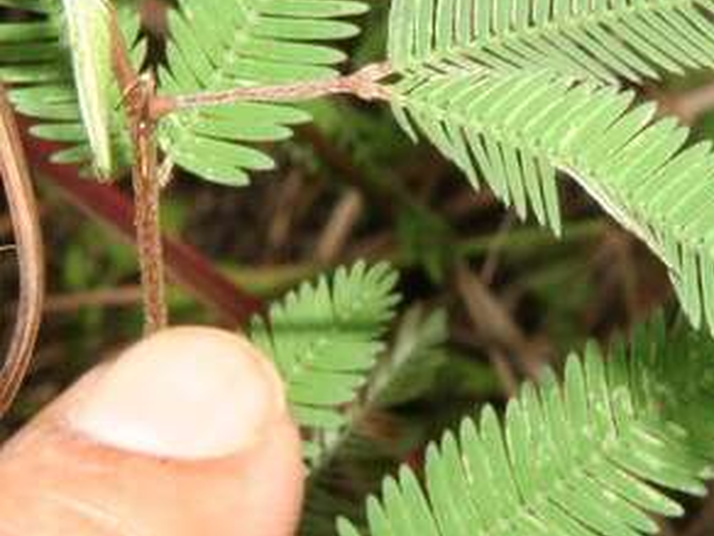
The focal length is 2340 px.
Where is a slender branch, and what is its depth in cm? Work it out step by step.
Location: (147, 204)
Edge pixels: (140, 77), (155, 329)
Apparent size = √((155 − 140)² + (329 − 77)²) = 252 px
Actual size ≈ 1.8 cm
Depth = focal length × actual size ÷ apparent size = 2340 × 1.8 ÷ 252 = 16.7 cm
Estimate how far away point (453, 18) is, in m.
0.17
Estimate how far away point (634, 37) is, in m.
0.18
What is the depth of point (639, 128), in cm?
16.5
